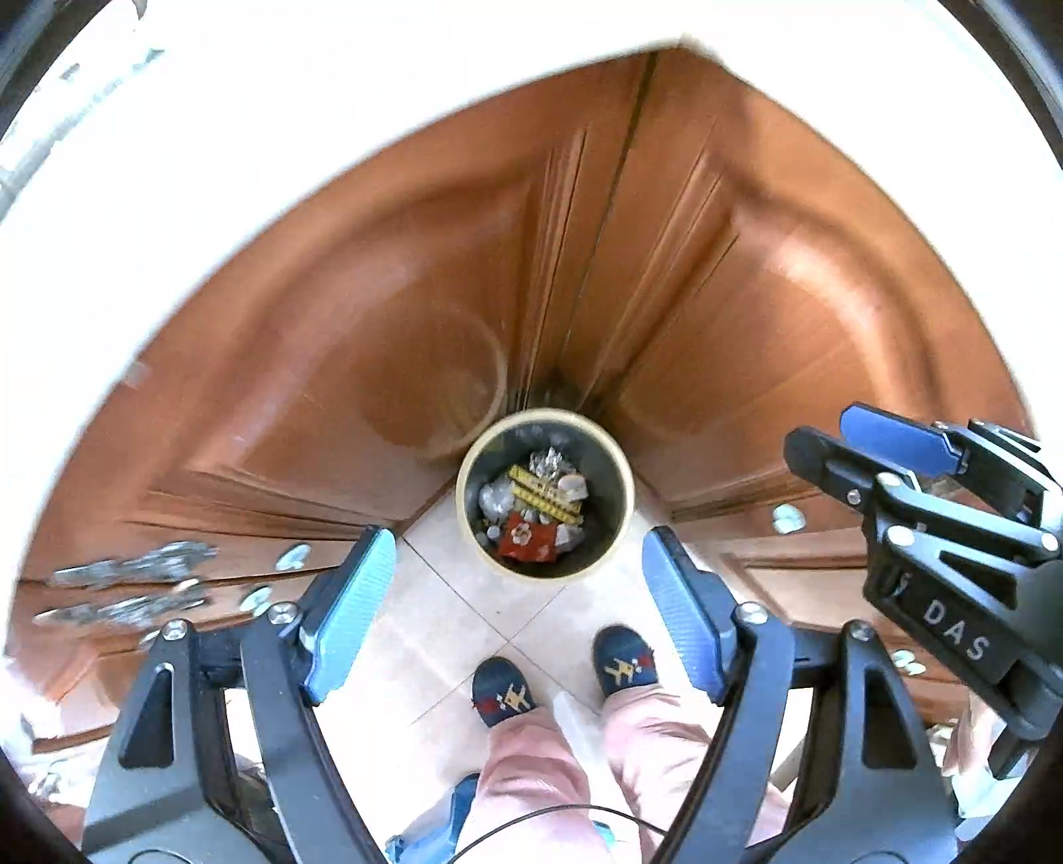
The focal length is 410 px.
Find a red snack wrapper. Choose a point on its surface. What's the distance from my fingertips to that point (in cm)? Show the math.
Where the fingertips would meet: pixel (522, 527), depth ≈ 13.1 cm
Red snack wrapper: pixel (525, 541), depth ≈ 63.4 cm
Ahead = object depth - fingertip depth = 63.4 - 13.1 = 50.3 cm
Right of the fingertips ≈ 0.4 cm
Down from the fingertips ≈ 15.7 cm
Total distance = sqrt(ahead^2 + right^2 + down^2) = sqrt(50.3^2 + 0.4^2 + 15.7^2) = 52.7 cm
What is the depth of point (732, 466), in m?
0.436
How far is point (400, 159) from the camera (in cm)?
11.2
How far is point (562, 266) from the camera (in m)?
0.332
